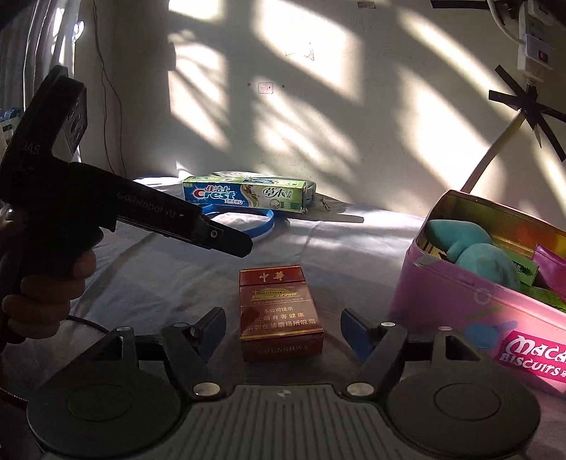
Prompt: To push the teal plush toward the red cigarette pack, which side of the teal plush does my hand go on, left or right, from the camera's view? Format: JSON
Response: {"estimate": "right"}

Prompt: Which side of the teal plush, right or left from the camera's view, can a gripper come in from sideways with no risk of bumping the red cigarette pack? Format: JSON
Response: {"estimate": "right"}

